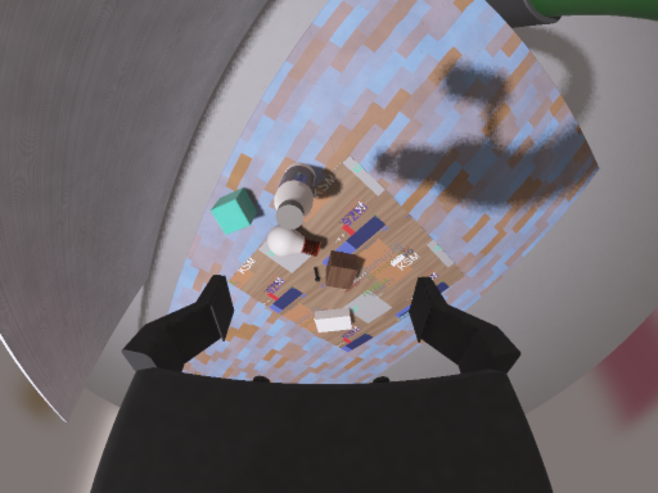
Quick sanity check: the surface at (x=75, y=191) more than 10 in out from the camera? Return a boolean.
true
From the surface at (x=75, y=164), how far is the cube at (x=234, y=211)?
13.9 in
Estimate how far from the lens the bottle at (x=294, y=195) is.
12.1 in
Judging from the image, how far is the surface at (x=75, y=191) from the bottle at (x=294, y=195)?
19.0 in
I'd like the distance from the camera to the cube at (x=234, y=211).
14.9 in
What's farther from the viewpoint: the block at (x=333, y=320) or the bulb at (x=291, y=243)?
the block
